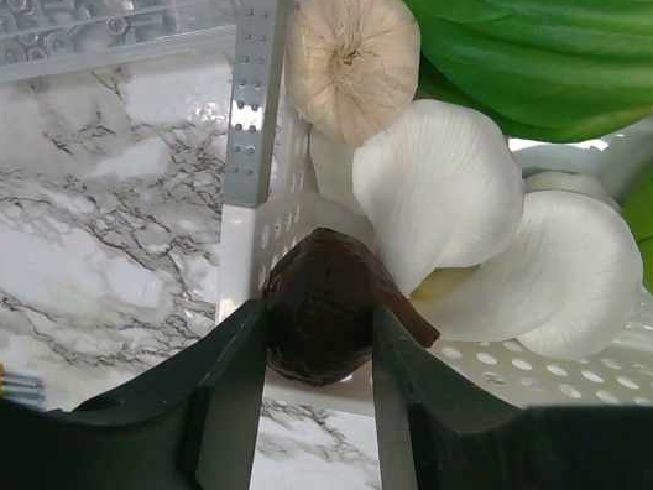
depth check: the spot at (308,400) vs the spot at (390,484), which is farther The spot at (308,400).
how far apart the spot at (40,136) and the spot at (308,400)
I need it in inches. Roughly 7.4 inches.
Between the spot at (212,441) and the spot at (390,484), how far is it? I need it in inches. Roughly 1.4 inches.
Who's farther from the camera here, the spot at (212,441) or the spot at (40,136)? The spot at (40,136).
Camera distance of the spot at (536,448)? I need it in inches. Roughly 1.4 inches.
Of the spot at (531,124) and the spot at (637,446), which is a longer way from the camera? The spot at (531,124).
